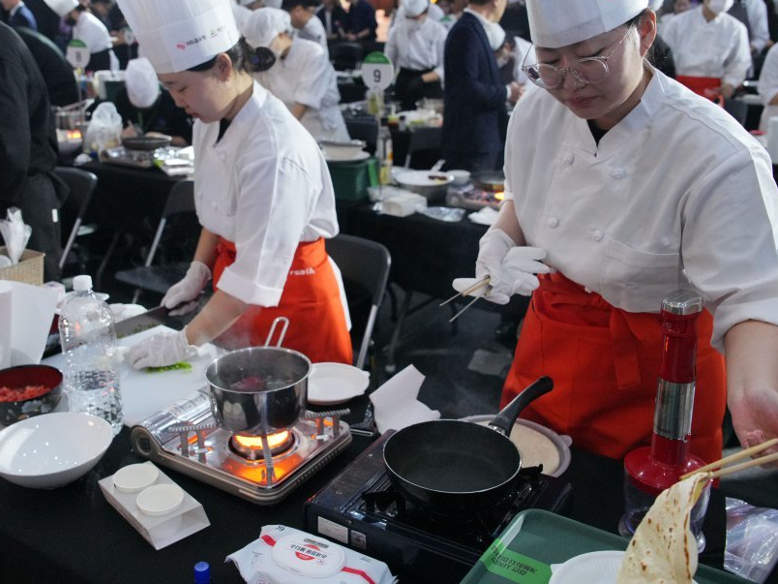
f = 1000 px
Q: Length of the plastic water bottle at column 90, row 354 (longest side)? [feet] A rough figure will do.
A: 1 foot.
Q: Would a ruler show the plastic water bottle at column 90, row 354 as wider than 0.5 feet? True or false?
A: False.
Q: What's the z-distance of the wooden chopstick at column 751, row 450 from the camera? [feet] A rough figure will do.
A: 4 feet.
